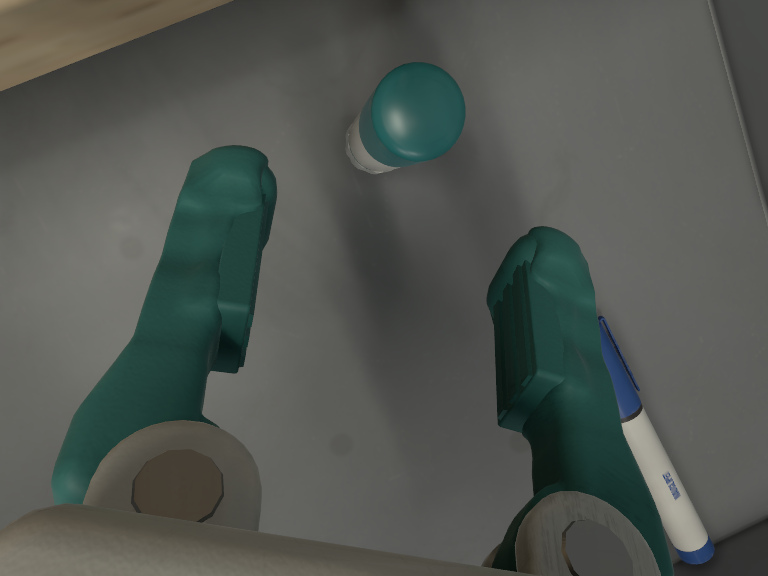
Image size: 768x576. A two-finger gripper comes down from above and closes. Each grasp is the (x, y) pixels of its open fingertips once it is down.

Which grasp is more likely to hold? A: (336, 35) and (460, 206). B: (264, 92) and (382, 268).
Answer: A

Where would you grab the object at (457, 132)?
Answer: [[357, 55], [441, 189]]

